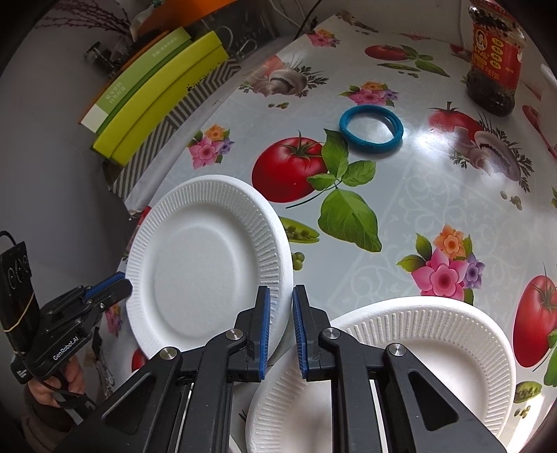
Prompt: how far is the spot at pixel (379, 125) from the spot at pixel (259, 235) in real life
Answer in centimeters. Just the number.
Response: 13.7

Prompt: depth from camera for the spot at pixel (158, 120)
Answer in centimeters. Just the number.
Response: 26.7

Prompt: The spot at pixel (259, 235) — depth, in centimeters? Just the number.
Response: 14.2

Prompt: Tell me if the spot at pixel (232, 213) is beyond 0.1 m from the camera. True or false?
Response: true

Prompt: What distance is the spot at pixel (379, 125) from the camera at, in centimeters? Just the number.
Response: 15.0

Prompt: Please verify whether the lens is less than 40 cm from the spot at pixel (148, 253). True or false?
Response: true

